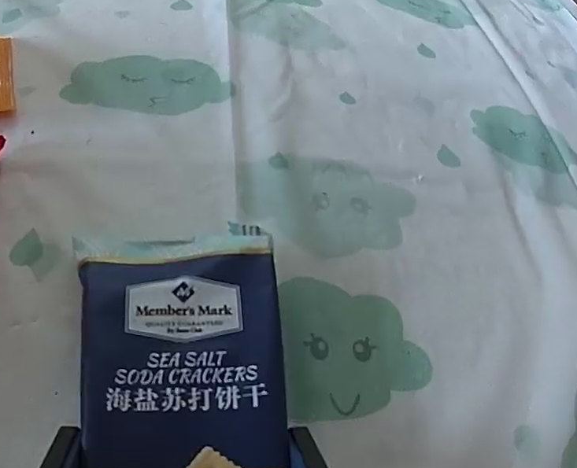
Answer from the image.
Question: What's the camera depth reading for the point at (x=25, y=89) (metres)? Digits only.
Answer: 0.184

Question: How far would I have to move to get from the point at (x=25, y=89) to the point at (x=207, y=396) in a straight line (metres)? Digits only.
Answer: 0.159

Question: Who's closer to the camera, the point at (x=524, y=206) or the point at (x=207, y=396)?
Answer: point at (x=207, y=396)

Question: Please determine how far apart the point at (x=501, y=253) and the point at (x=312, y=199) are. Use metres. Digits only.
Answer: 0.079

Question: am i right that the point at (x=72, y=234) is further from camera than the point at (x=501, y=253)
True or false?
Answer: False.

